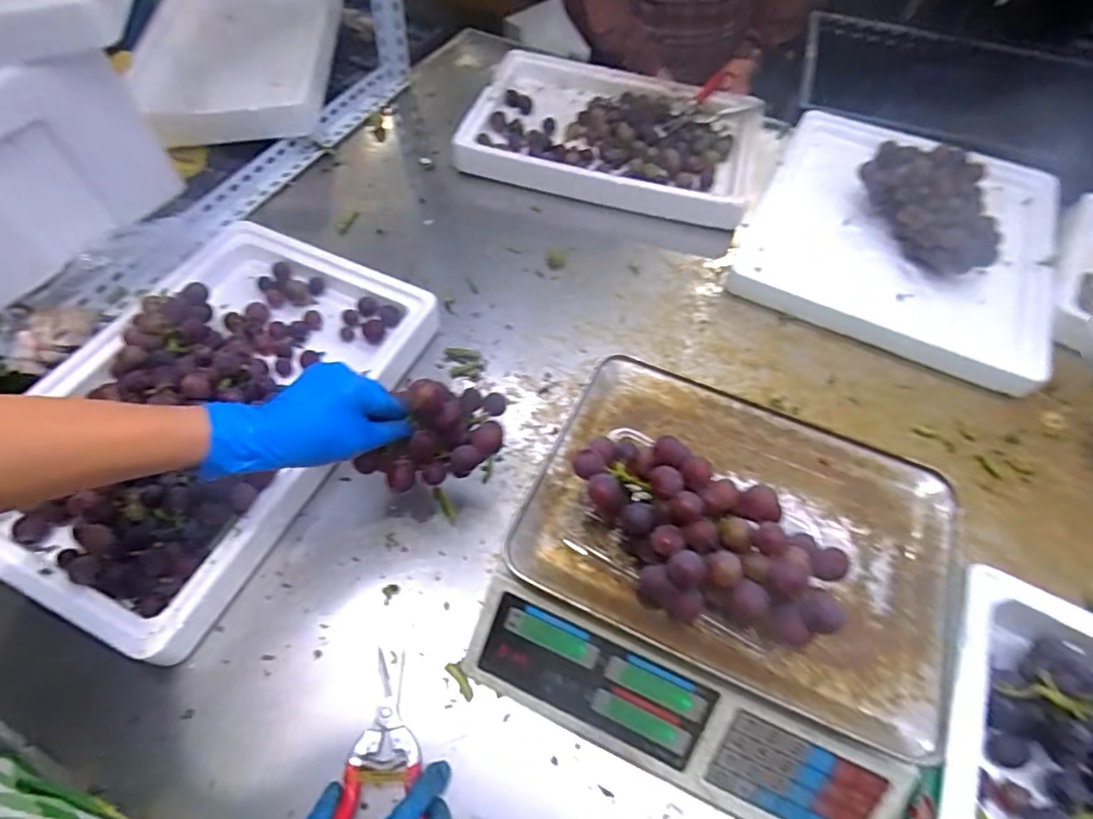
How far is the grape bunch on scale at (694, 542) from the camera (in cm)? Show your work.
Endpoints: (575, 474), (843, 615)
True span ≈ 22.1 cm
Span in pixels = √((843 - 575)² + (615 - 474)²) = 303 px
Focal length ≈ 570 px
Depth = focal length · true span / span in pixels = 570 · 22.1 / 303 = 41.6 cm
